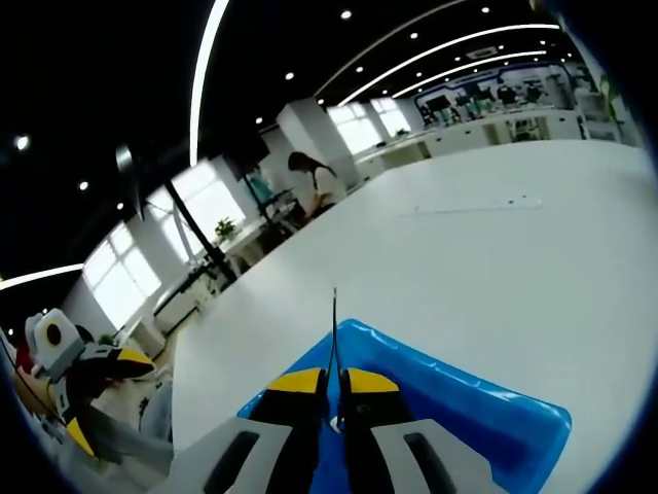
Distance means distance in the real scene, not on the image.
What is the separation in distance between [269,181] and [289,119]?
2.78m

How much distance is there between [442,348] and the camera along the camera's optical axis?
152mm

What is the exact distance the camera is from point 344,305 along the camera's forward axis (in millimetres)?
275

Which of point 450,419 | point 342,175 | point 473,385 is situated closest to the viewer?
point 473,385

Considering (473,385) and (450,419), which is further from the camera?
(450,419)

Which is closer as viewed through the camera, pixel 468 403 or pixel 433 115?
pixel 468 403

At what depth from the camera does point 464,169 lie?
0.49 m

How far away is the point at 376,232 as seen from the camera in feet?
1.39

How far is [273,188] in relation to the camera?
5.618 feet

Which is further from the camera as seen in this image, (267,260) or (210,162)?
(210,162)

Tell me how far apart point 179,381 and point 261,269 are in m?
0.40

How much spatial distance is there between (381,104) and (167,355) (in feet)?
25.12

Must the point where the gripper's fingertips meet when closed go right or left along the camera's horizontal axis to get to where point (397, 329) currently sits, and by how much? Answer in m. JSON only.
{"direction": "right", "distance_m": 0.059}

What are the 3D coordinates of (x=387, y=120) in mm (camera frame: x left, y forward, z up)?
(-1556, 5023, 4059)

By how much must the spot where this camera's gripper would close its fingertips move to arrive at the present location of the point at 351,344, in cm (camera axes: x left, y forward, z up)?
(-1.1, 3.3, 0.0)

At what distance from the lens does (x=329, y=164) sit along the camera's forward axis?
6.699ft

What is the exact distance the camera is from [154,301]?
3.11 metres

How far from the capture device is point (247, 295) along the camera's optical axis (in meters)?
0.49

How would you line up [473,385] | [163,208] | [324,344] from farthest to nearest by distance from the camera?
[163,208] → [324,344] → [473,385]

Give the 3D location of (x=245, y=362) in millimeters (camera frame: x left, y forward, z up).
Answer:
(123, 267, -139)

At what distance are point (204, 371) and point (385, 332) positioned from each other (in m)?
0.31

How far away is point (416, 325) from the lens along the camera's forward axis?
0.616ft

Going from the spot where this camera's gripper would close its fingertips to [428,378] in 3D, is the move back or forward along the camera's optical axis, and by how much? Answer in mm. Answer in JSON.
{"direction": "back", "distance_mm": 23}

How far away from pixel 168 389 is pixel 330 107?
575.0 cm

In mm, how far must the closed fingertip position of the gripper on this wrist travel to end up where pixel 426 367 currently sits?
54

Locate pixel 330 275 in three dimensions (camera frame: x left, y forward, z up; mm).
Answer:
(3, 367, -19)

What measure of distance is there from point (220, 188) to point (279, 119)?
6.120ft
